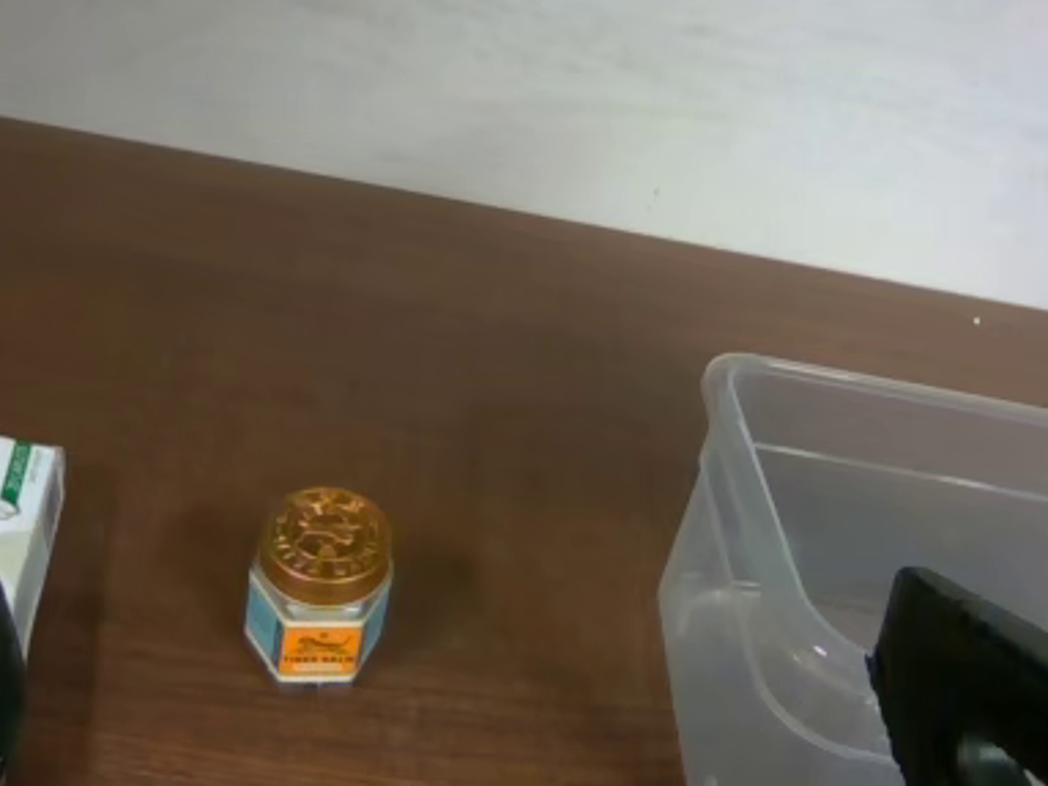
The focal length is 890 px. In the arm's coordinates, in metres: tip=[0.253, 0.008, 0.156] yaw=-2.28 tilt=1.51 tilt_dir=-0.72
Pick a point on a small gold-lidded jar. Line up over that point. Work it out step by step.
Small gold-lidded jar: pixel (324, 562)
Spot straight below the gripper: below the picture
Gap right in the picture ≈ -0.016 m
Gap up in the picture ≈ 0.119 m
Picture right, in the arm's axes = (cos(yaw), sin(yaw)) = (cos(-2.28), sin(-2.28)) = (-0.651, -0.759)
Picture up, in the arm's axes = (-sin(yaw), cos(yaw)) = (0.759, -0.651)
Move = gap right * picture right + gap up * picture up = -0.016 * (-0.651, -0.759) + 0.119 * (0.759, -0.651) = (0.101, -0.065) m
Goal = tip + move = (0.253, 0.008) + (0.101, -0.065) = (0.354, -0.057) m
Distance to move = sqrt(0.101^2 + (-0.065)^2) = 0.120 m
Lined up before the move (within 0.02 m)? 0.120 >= 0.02, so no
